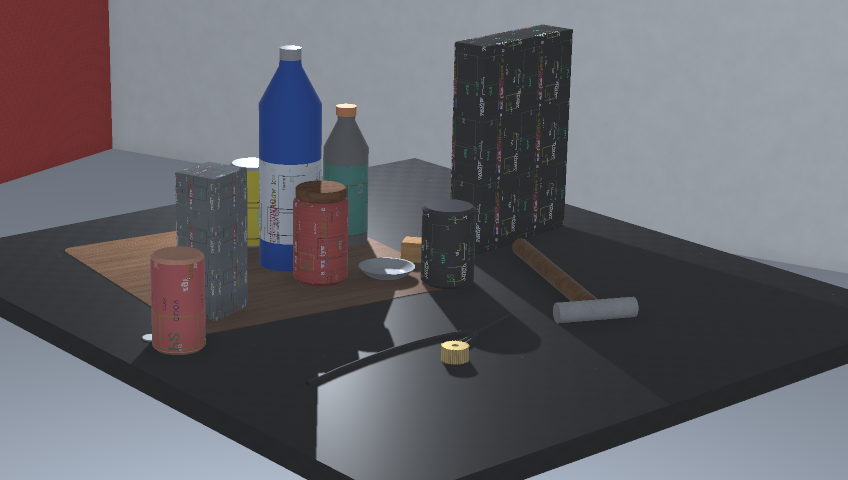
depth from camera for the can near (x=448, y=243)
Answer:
2.48 meters.
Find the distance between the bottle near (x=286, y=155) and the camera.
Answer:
2.52 meters.
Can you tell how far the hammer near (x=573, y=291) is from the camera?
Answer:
2.45 meters.
